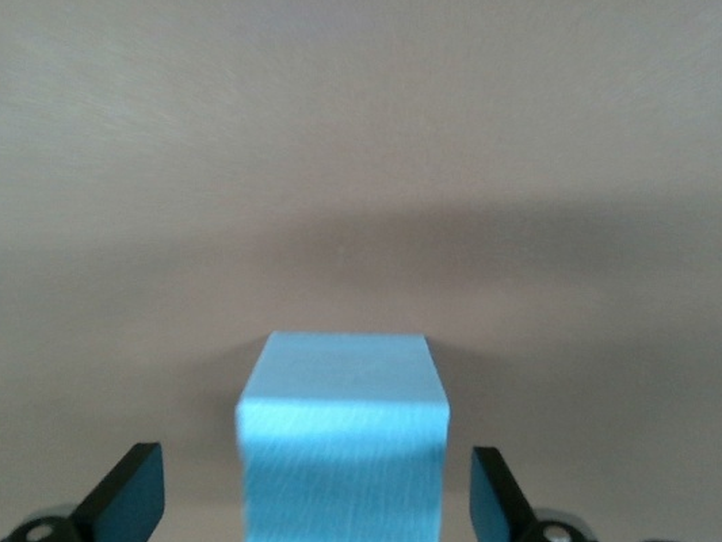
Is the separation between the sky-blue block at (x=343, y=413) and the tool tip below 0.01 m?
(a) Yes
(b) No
b
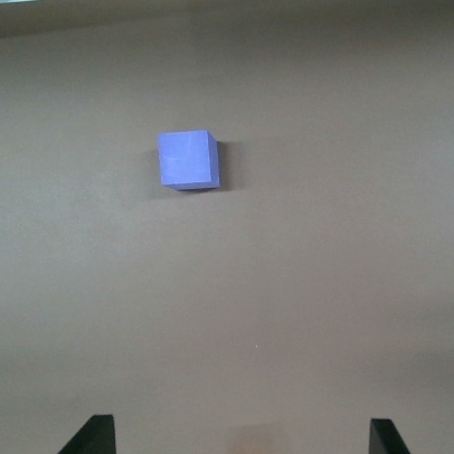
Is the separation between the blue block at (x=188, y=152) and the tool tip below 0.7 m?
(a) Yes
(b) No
a
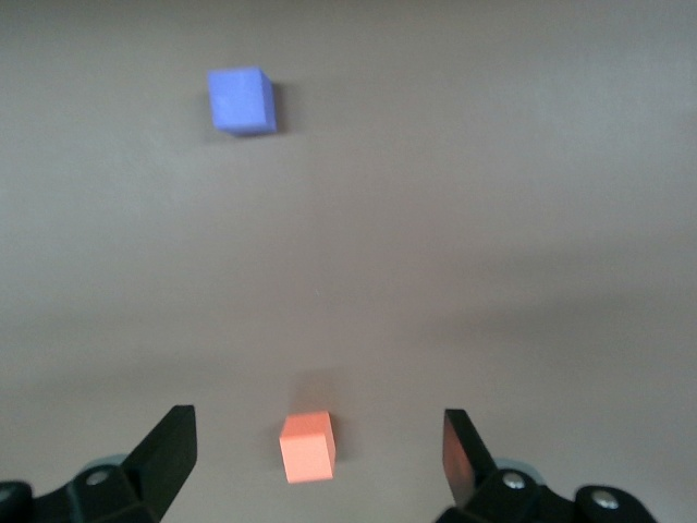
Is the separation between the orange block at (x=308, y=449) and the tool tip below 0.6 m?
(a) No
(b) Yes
b
